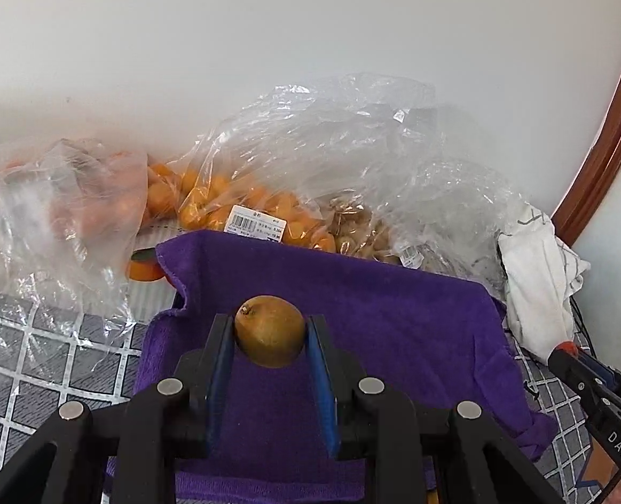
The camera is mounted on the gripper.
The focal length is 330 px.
What's the camera depth reading for pixel x=328, y=312? I need it in cm. Roughly is fine. Leave out the unit.
=> 30
Depth reading at pixel x=222, y=112? I need it in cm. Roughly is fine. Leave out the unit.
=> 33
Need depth of pixel x=288, y=270 from the camera. I need it in cm. Roughly is fine. Leave out the unit.
=> 30
Is pixel x=85, y=350 or is pixel x=311, y=80 the farther one from the camera?
=> pixel x=311, y=80
From where this photo was taken, how far away is pixel x=246, y=82? I need it in cm. Roughly is fine. Leave out the unit.
=> 32
